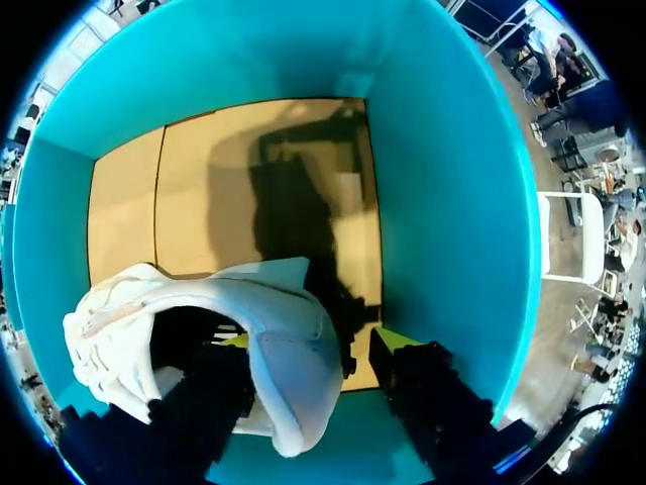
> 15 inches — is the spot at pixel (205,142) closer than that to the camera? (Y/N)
Y
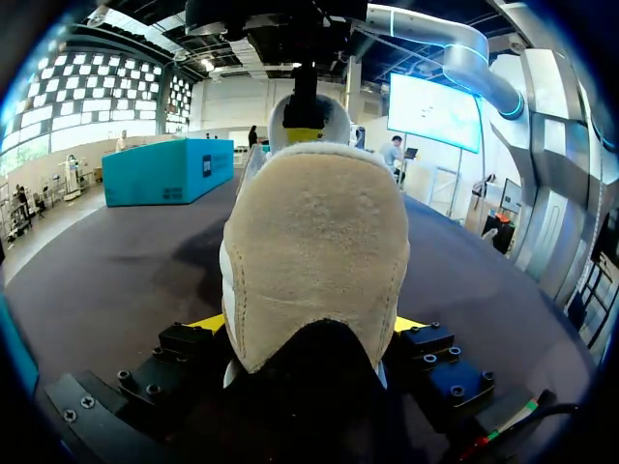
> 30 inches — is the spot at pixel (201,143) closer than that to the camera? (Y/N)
Y
